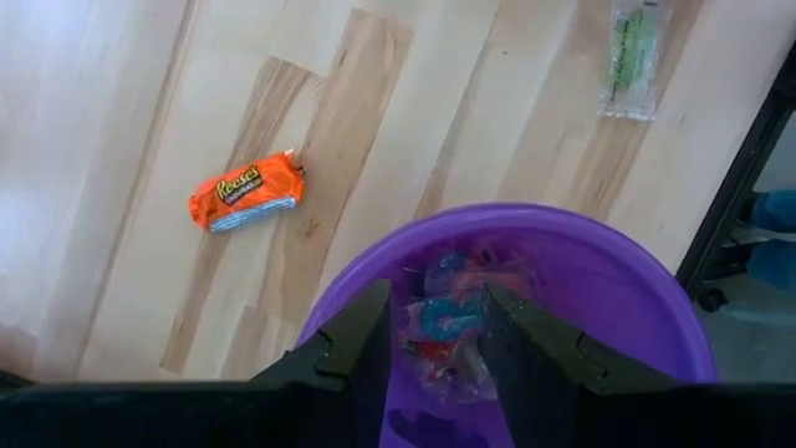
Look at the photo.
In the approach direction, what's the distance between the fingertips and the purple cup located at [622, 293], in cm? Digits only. 5.1
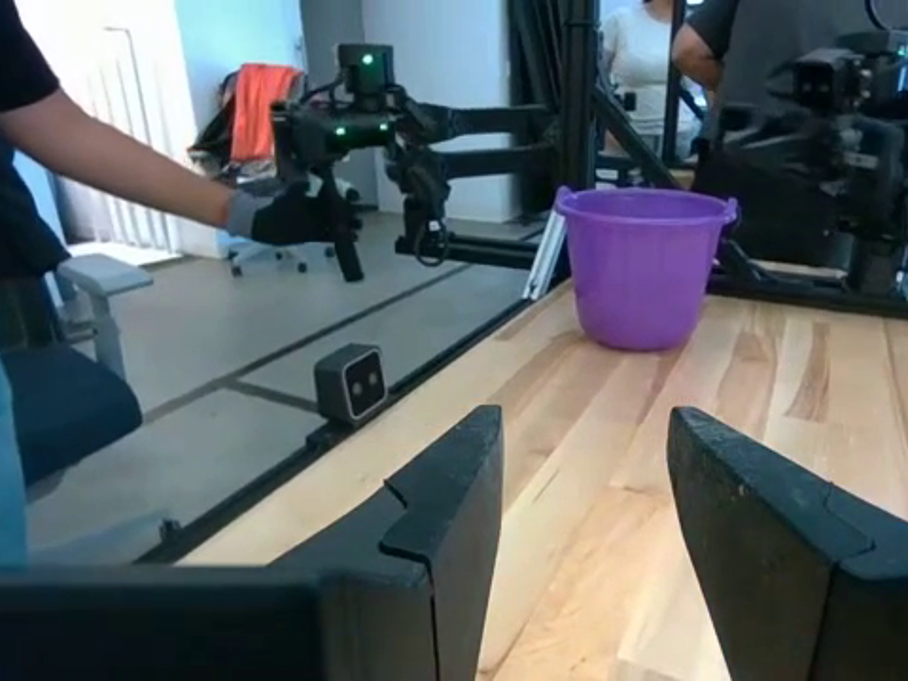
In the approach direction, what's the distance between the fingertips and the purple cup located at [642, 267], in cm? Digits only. 42.5
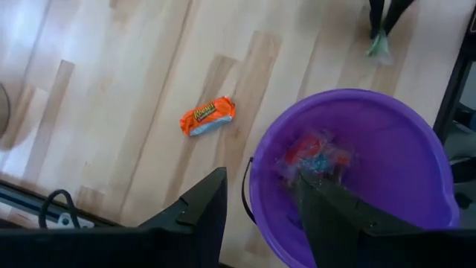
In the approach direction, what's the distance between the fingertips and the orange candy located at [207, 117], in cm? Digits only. 22.2
